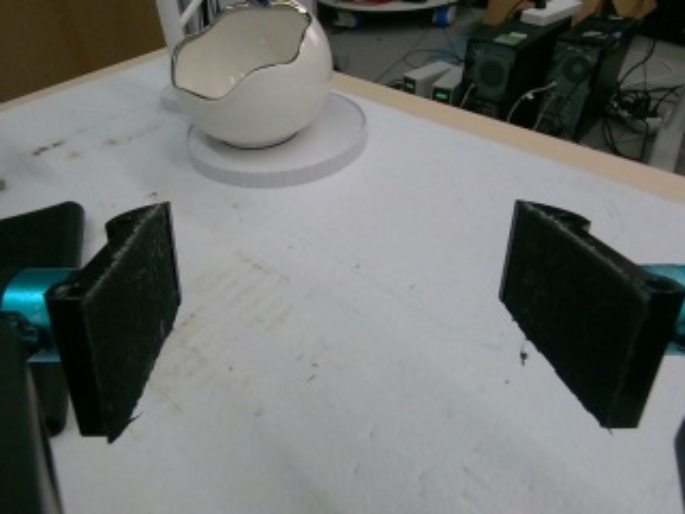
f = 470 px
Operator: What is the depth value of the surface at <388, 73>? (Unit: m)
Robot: Roughly 2.158 m.
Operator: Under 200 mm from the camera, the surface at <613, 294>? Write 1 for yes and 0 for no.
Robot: 1
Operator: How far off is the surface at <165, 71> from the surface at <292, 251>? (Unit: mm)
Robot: Approximately 407 mm.
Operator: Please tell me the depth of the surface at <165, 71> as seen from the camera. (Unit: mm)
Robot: Roughly 582 mm from the viewpoint.
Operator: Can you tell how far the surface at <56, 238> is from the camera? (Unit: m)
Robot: 0.304 m, roughly.
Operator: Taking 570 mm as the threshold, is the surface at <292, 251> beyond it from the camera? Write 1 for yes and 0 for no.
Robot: 0
